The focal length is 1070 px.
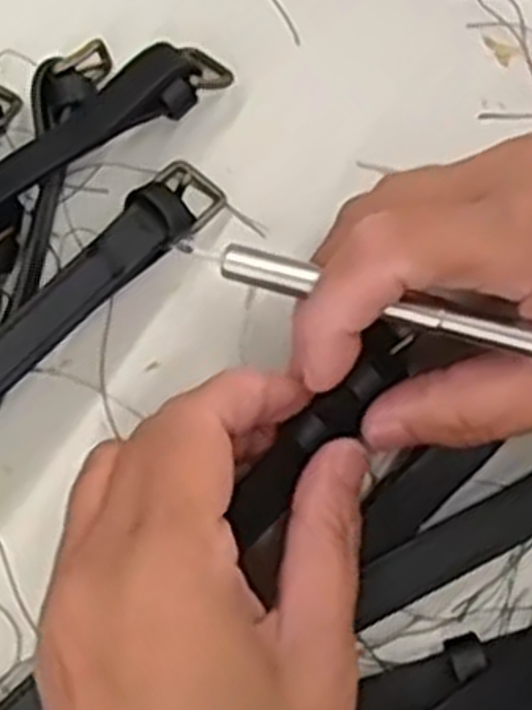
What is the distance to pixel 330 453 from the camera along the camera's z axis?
290mm

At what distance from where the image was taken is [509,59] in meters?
0.336

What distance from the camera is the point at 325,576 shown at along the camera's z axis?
27.7 centimetres

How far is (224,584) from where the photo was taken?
9.85 inches

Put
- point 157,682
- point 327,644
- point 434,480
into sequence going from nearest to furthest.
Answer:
point 157,682 → point 327,644 → point 434,480

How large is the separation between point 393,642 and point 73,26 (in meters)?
0.214

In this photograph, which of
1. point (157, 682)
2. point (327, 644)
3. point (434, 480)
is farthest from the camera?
point (434, 480)

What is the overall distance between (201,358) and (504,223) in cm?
11.3

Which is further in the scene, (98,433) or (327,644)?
(98,433)

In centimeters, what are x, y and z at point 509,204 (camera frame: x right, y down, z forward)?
(5.8, -3.6, 25.2)

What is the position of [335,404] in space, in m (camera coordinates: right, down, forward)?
(0.019, 0.013, 0.300)

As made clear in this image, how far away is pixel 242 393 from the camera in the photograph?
0.908 ft

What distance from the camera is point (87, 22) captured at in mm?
338

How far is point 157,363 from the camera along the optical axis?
0.329 m

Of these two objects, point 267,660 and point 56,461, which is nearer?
point 267,660

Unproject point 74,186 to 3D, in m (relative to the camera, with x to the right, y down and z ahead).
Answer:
(-0.060, -0.053, 0.332)

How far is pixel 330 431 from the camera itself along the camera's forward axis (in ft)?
0.983

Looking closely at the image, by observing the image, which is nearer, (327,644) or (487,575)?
(327,644)

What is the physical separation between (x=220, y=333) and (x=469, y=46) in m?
0.123

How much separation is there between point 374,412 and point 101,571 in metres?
0.086

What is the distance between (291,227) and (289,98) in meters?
0.042

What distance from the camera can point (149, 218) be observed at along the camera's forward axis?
0.316 m

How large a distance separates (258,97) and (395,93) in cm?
4.4
